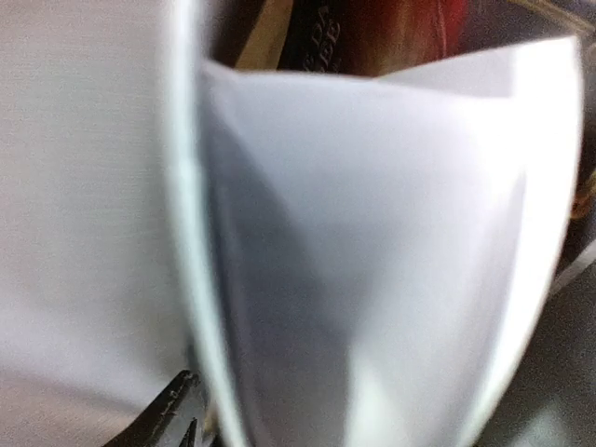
Distance of the spot at pixel (185,431) from the lens?
=> 8 cm
